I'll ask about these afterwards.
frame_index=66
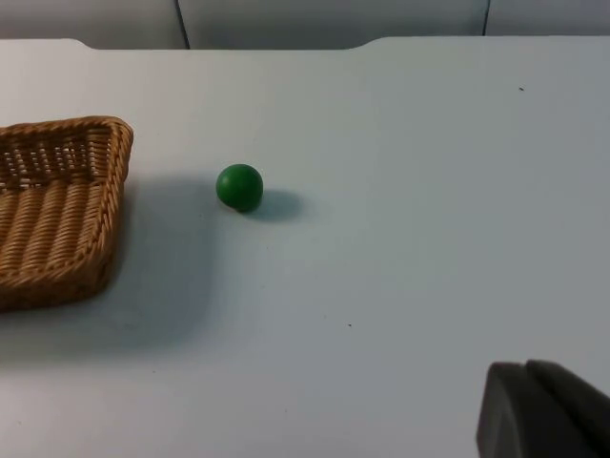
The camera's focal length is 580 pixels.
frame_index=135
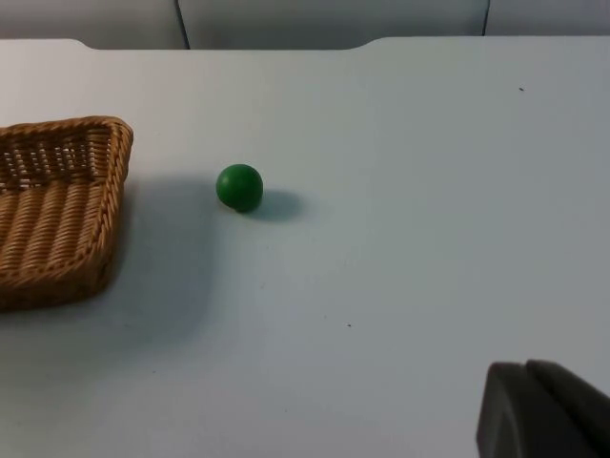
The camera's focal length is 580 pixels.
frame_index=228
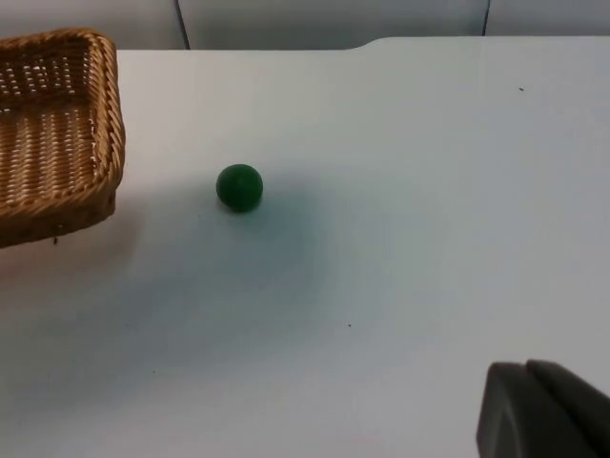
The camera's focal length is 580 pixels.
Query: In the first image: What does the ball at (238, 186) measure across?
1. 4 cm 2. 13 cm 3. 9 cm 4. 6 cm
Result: 1
